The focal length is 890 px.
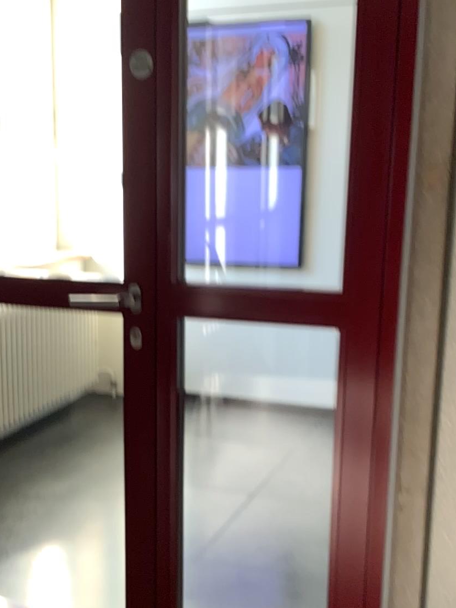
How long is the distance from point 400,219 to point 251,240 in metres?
2.93

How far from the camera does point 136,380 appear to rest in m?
2.24

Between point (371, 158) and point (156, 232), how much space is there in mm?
536

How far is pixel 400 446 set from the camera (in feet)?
6.52

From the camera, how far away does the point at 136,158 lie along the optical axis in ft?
7.02

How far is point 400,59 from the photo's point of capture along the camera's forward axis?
76.2 inches

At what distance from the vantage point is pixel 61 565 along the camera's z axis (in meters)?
2.97

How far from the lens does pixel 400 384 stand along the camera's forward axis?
1988 millimetres

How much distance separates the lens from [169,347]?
2208mm

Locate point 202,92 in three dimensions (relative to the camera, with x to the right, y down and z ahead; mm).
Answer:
(-141, -1130, 4833)

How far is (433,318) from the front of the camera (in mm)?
1919

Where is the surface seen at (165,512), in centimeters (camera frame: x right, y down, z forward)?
(-16, 54, 227)

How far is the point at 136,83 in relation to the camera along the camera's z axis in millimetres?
2119

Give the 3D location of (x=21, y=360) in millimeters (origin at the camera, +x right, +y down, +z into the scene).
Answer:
(-1046, 282, 4414)
